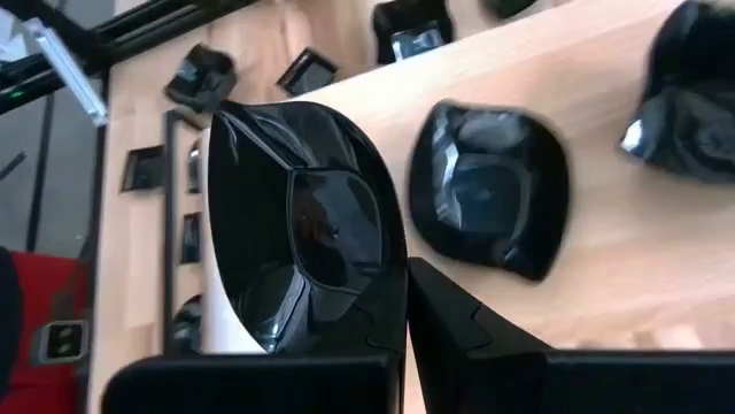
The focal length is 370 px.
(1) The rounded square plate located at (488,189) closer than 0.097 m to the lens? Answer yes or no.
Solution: No
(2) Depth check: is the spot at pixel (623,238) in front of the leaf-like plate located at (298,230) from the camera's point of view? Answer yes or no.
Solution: No
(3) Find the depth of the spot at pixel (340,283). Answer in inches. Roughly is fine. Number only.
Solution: 5
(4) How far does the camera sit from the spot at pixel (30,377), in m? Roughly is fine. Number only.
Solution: 0.43
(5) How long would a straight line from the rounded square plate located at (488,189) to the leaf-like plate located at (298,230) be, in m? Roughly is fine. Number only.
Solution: 0.11
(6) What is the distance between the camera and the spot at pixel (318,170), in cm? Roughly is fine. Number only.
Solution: 12
